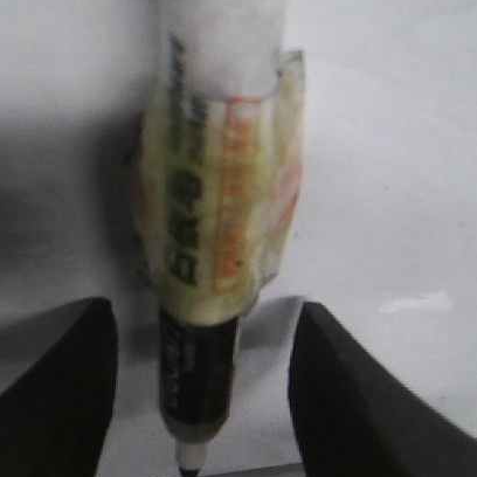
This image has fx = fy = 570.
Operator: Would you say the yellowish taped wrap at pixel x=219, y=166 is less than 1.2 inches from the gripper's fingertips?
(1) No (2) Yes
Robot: 1
